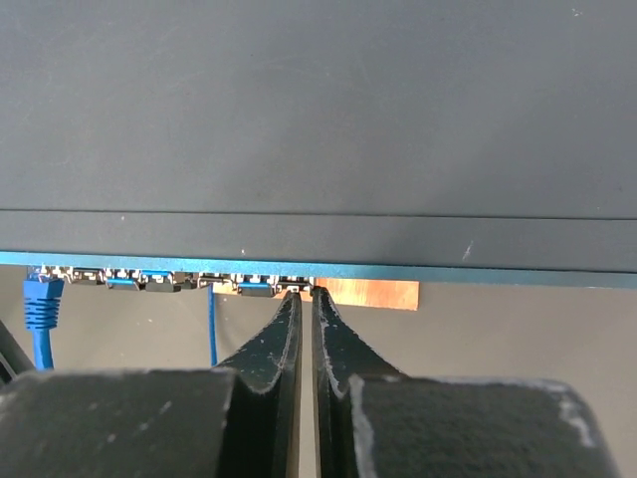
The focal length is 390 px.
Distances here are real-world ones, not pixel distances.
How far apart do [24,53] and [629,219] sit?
21.8cm

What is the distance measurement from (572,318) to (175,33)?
0.43m

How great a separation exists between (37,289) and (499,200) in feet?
0.61

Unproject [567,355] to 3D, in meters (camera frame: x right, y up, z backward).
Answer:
(0.253, -0.114, -0.390)

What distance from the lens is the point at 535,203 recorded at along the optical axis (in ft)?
0.39

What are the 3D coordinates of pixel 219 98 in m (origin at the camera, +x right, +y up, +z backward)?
(-0.034, 0.050, -0.135)

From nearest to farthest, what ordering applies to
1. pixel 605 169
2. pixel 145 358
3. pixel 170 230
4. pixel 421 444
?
pixel 421 444
pixel 605 169
pixel 170 230
pixel 145 358

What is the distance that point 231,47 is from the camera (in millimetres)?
135

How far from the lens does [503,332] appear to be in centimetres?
40.0

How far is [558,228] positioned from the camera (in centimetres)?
11.7

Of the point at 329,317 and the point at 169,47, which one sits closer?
the point at 329,317

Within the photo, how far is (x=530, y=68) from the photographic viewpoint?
119 mm

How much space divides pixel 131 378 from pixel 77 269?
0.458 feet

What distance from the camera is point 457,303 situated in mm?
408

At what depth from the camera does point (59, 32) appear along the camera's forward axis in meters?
0.15

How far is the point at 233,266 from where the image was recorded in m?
0.13

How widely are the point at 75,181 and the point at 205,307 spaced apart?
314 mm

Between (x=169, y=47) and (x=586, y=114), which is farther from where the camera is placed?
(x=169, y=47)

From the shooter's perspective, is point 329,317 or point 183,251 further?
point 183,251

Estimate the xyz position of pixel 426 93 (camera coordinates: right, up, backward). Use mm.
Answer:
(34, 47, -123)

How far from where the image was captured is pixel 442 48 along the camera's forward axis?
0.12 m

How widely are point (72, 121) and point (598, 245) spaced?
0.18 m

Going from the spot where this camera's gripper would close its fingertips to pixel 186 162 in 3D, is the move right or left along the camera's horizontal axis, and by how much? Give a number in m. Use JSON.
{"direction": "left", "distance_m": 0.042}

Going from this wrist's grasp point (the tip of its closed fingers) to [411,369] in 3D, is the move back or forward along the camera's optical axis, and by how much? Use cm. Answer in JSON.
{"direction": "forward", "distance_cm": 25.8}

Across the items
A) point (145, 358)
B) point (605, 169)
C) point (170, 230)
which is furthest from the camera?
point (145, 358)

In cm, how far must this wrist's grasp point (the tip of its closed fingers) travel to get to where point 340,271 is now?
2.6

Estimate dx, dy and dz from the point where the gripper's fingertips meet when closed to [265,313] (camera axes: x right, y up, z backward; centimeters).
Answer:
(-5.5, -5.8, -28.1)
